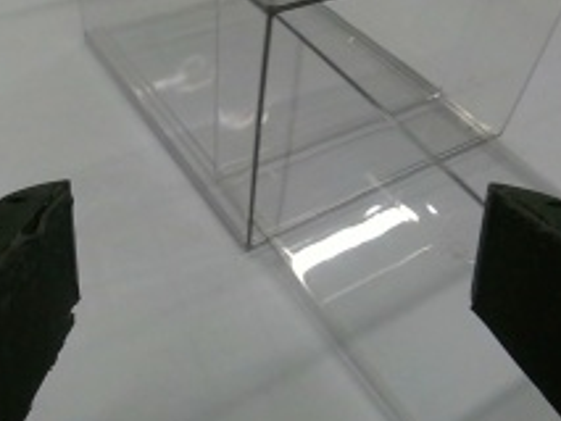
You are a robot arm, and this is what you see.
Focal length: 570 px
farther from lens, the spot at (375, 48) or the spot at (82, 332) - The spot at (375, 48).
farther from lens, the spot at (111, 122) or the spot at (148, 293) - The spot at (111, 122).
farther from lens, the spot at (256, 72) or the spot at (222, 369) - The spot at (222, 369).
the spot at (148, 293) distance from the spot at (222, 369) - 0.043 meters.
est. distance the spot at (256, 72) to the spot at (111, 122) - 0.137 meters.
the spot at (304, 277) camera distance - 0.235 meters.
